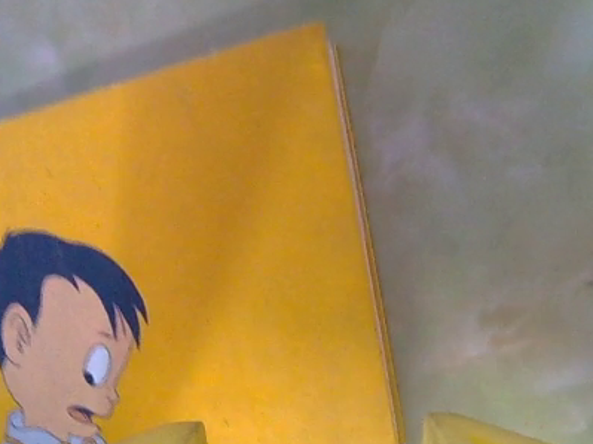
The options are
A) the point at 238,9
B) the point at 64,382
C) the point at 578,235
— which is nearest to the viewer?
the point at 578,235

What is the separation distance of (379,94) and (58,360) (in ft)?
0.35

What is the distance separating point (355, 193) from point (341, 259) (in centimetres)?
1.4

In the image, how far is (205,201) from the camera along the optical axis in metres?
0.13

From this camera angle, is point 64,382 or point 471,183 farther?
point 64,382

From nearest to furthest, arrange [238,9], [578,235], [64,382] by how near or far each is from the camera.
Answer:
[578,235] < [238,9] < [64,382]

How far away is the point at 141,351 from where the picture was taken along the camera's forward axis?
13.9 cm

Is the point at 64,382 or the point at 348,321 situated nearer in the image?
the point at 348,321

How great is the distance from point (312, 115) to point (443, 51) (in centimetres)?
2.8

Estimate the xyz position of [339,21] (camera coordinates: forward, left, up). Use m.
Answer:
(0.116, -0.009, 0.040)

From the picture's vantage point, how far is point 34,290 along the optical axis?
151 millimetres

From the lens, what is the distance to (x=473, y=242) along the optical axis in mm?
111

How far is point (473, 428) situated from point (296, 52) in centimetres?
7.7

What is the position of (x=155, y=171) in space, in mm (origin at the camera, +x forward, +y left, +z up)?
(132, 32, 12)

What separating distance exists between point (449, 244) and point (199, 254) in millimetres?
54

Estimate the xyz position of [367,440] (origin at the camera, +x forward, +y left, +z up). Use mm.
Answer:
(122, -15, -46)

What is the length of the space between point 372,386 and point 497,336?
2.8 cm

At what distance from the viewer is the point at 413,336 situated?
11.7cm

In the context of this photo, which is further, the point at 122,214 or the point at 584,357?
the point at 122,214

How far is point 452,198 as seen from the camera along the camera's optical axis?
11.1 centimetres

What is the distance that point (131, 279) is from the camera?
0.453 ft

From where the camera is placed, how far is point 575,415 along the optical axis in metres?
0.11

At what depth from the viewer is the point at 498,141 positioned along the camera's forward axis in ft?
0.35
